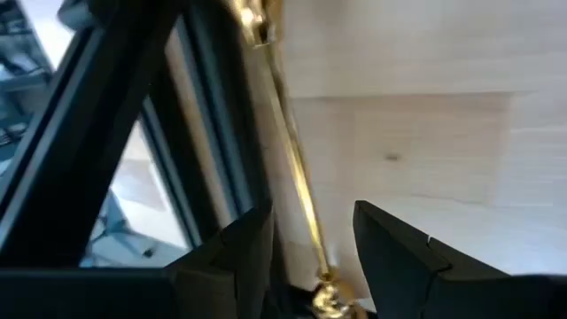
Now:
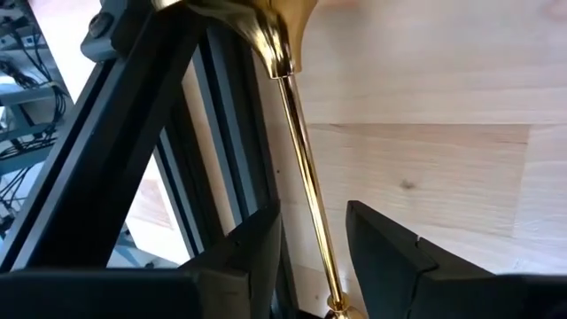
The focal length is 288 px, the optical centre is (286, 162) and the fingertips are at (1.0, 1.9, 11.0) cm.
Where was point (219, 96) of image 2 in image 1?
[205, 72]
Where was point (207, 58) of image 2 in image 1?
[191, 27]
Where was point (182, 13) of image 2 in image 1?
out of view
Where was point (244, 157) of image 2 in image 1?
[233, 137]
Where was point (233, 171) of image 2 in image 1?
[222, 150]
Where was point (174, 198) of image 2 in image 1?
[167, 180]
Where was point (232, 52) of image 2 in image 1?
[215, 20]
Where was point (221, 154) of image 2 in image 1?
[211, 135]
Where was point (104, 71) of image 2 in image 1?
[82, 41]
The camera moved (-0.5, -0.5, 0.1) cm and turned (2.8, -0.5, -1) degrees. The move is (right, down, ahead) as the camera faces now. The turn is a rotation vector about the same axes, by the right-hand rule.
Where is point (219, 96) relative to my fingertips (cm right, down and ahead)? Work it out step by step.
Match in image 1: (205, 72)
Lens distortion: small
With the camera's turn undone = (205, 72) rotated by (-2.8, 0.5, 1) degrees = (210, 86)
Parallax in y = 86 - 96 = -10 px
Pixels from centre = 86 - 162 = -76 px
Depth = (focal length × move down - pixels from centre × move ahead) / parallax = (288 × (-0.5) - (-76) × 0.1) / (-10) = (-144 - (-7.6)) / (-10) = -136.4 / (-10) = 13.6 cm
Right of the camera = (x - centre x) × depth / focal length = (219 - 286) × 13.6 / 288 = -3.2 cm
Down from the camera = (y - centre y) × depth / focal length = (96 - 162) × 13.6 / 288 = -3.1 cm
Offset = (right, down, depth) - fingertips = (-3.2, -3.1, 13.6) - (1.0, 1.9, 11.0) = (-4.2, -5.0, 2.6) cm
Between the fingers? no
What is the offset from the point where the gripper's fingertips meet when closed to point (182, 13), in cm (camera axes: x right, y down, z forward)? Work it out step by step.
Match in image 1: out of view, so can't triangulate
Depth by eye ≈ 10.0 cm
Right of the camera = (x - centre x) × depth / focal length = (182 - 286) × 10.0 / 288 = -3.6 cm
Down from the camera = (y - centre y) × depth / focal length = (13 - 162) × 10.0 / 288 = -5.2 cm
Offset = (right, down, depth) - fingertips = (-3.6, -5.2, 10.0) - (1.0, 1.9, 11.0) = (-4.6, -7.1, -1.0) cm
Between the fingers? no
